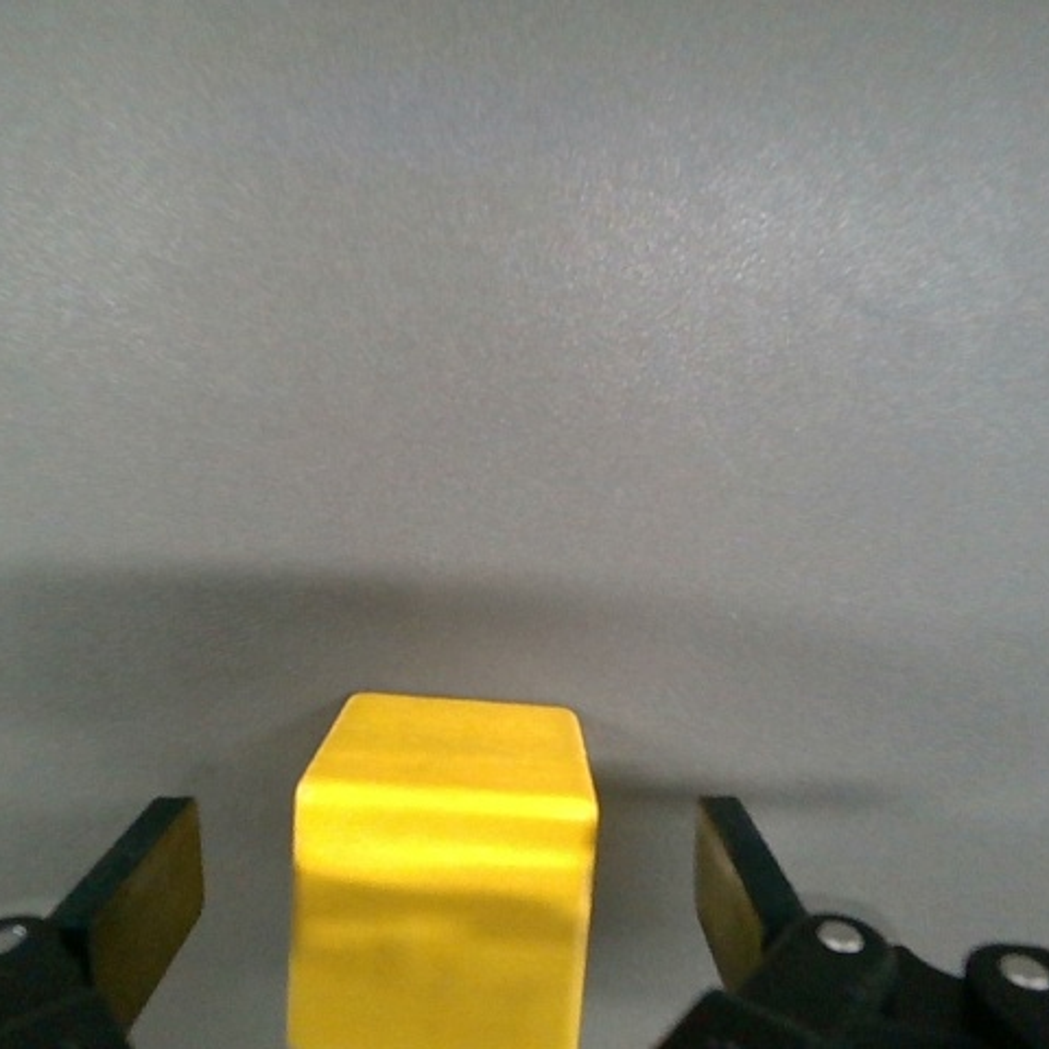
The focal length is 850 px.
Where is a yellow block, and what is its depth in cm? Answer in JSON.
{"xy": [444, 809], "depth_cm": 13.0}
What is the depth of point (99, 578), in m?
0.181
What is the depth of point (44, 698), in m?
0.183
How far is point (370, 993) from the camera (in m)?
0.130
